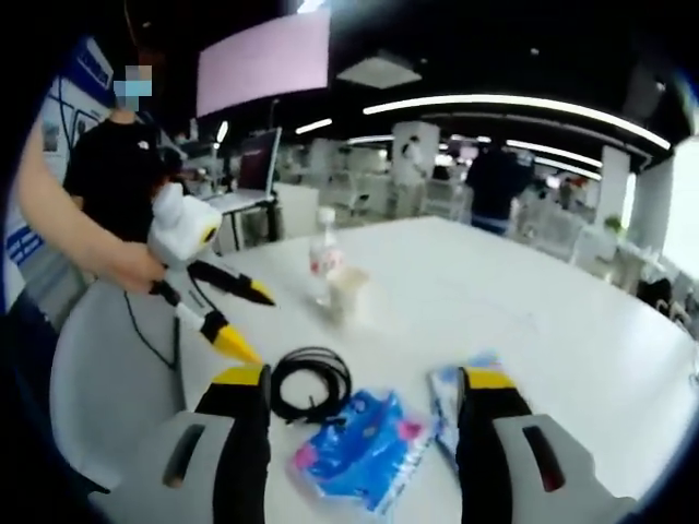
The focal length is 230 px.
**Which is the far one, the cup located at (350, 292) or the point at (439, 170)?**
point at (439, 170)

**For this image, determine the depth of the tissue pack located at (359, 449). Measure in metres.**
0.165

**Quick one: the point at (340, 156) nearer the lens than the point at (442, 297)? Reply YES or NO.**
NO

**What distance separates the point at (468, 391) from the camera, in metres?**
0.078

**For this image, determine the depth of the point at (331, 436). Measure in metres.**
0.191

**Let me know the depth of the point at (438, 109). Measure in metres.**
4.016

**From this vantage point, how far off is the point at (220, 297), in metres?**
0.434

